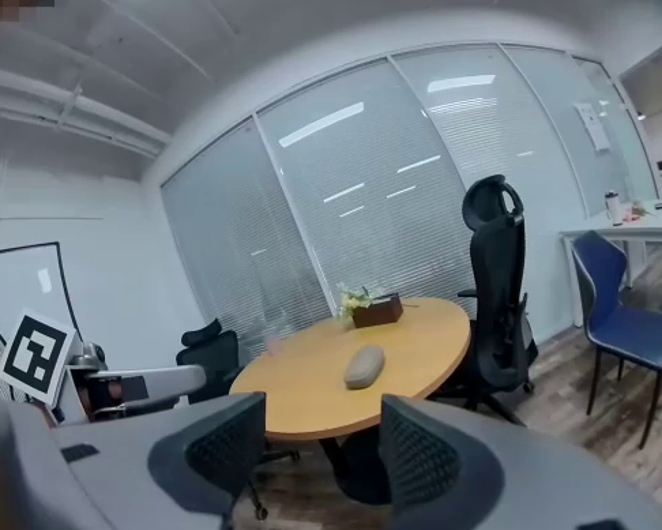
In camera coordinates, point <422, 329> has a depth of sixty-five centimetres.
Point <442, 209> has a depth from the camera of one hundred twenty-one centimetres.
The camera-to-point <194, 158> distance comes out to one hundred forty-seven centimetres.
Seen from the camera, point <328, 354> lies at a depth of seventy-two centimetres.
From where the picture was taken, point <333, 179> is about one hundred thirty-two centimetres away.
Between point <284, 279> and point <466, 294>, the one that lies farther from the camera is point <284, 279>.
